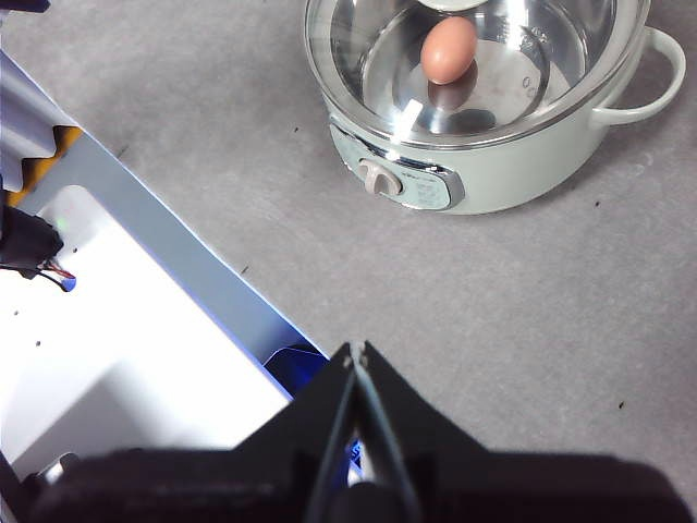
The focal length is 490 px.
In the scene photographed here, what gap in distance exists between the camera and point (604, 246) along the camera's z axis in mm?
413

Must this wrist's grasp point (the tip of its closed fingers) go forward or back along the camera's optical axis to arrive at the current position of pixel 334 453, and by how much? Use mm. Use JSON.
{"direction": "back", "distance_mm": 43}

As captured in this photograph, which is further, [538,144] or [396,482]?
[538,144]

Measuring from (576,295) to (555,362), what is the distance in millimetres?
58

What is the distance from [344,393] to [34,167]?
6.155 feet

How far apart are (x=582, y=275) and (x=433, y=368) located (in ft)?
0.479

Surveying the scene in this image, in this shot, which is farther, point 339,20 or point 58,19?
point 58,19

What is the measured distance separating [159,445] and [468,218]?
1.141 ft

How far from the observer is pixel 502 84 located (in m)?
0.448

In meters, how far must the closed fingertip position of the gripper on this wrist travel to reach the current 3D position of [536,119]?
0.244

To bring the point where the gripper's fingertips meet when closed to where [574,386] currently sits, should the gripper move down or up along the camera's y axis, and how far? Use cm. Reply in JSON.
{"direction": "down", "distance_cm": 7.4}

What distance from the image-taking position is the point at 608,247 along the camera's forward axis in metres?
0.412

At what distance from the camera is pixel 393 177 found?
14.59 inches

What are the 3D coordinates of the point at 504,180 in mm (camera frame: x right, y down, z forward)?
(109, -59, 362)

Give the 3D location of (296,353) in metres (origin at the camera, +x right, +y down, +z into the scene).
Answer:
(-0.143, 0.222, 1.163)

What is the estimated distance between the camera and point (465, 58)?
408 millimetres

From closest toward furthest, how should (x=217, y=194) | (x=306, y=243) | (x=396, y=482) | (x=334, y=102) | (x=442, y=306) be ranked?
(x=396, y=482)
(x=334, y=102)
(x=442, y=306)
(x=306, y=243)
(x=217, y=194)

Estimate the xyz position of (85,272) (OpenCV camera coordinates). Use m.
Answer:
(-0.286, 0.014, 0.520)

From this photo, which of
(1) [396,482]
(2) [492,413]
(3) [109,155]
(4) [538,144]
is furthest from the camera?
(3) [109,155]

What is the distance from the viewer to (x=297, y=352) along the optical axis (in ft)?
3.820

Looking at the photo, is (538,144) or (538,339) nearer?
(538,144)

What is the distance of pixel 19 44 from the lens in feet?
2.192

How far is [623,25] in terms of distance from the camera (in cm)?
32.2

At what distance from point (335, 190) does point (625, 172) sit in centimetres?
26.1

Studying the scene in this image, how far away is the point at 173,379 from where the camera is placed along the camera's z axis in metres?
0.461

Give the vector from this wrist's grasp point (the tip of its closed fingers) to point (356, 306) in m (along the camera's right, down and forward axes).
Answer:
(0.000, 0.017, 0.317)

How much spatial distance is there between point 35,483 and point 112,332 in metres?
0.153
